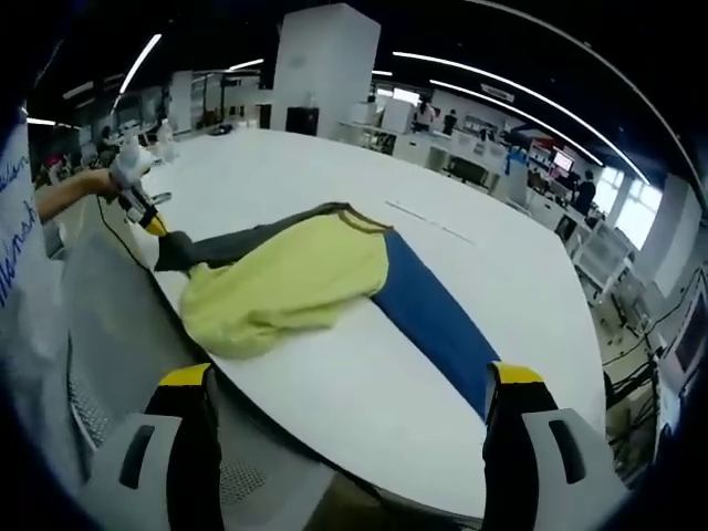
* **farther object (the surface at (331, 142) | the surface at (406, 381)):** the surface at (331, 142)
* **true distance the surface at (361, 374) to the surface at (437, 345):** 0.118 meters
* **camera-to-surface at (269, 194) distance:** 0.583 meters
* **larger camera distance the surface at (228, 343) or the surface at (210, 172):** the surface at (210, 172)
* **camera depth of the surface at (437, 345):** 0.299 meters
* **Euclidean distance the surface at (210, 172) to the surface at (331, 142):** 0.775 meters
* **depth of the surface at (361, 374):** 0.257 meters
